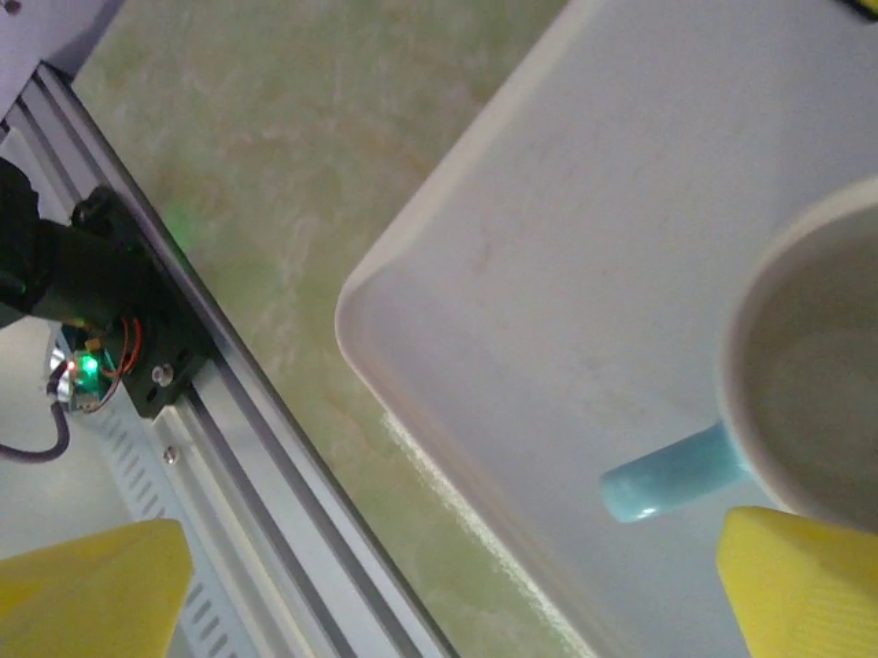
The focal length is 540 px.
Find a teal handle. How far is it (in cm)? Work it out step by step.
Position in the image: (672, 476)
Edge pixels: (660, 450), (684, 504)
Span in pixels = √((684 − 660)² + (504 − 450)²) = 59 px
Actual span ≈ 1.3 cm
Depth = focal length × actual span / span in pixels = 540 × 1.3 / 59 = 11.9 cm
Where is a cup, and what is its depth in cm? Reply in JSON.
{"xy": [797, 366], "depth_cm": 19.1}
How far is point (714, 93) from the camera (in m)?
0.225
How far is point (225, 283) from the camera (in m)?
0.344
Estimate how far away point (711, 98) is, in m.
0.225
